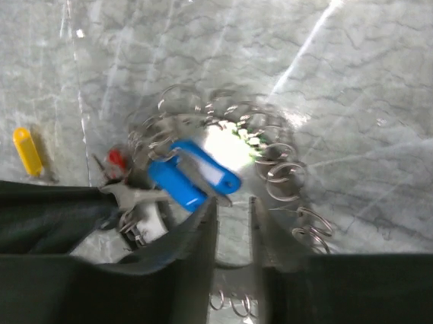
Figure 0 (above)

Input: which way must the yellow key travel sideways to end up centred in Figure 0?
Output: right
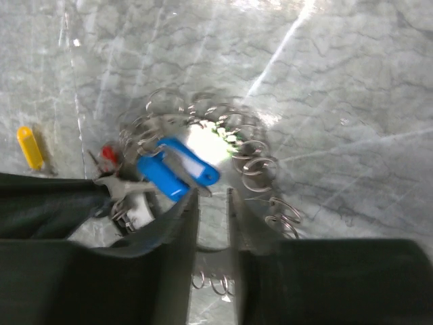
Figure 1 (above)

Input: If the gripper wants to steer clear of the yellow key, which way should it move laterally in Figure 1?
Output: right
